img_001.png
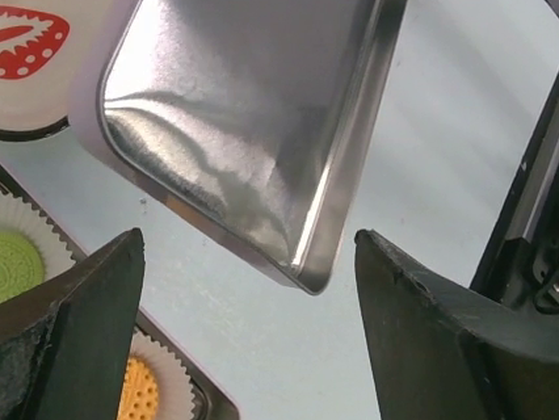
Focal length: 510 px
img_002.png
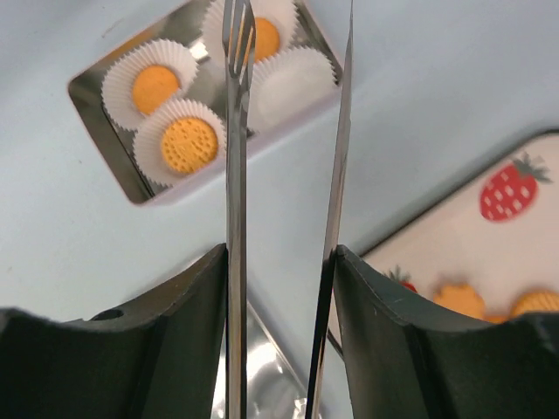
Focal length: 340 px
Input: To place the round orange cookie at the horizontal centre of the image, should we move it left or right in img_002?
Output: Right.
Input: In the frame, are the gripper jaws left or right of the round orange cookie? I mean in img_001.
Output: Right.
